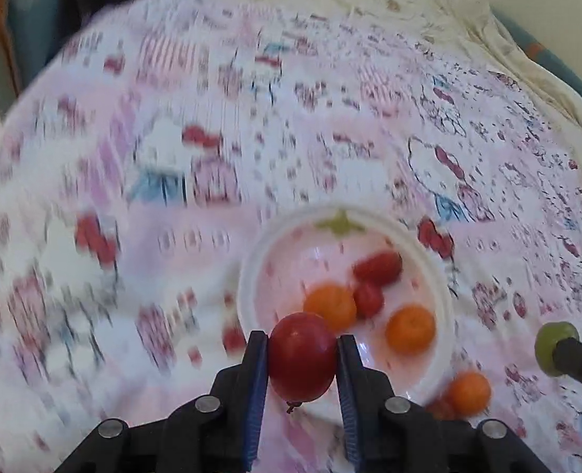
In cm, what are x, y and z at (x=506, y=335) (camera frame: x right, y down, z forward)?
(23.6, 10.4, 28.6)

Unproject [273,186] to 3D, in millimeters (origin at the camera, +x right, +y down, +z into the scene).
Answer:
(-17, -48, 306)

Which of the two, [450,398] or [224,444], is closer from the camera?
[224,444]

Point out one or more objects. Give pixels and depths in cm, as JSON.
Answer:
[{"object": "red fruit", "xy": [303, 364], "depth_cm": 10.8}]

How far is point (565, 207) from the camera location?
464 millimetres

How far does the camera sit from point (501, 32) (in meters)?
0.891

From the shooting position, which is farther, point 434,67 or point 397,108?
point 434,67

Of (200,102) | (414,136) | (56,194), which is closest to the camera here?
(56,194)

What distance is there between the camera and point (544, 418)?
0.226m

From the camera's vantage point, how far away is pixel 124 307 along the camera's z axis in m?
0.216

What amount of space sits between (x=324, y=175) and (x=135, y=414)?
0.899 ft

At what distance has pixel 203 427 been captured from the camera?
0.070m

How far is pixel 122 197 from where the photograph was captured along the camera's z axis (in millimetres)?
243

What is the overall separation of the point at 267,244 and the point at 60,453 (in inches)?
8.85

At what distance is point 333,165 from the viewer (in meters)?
0.340

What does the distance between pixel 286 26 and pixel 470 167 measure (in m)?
0.453

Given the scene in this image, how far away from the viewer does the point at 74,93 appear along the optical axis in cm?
26.8

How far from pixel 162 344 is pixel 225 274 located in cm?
7.4
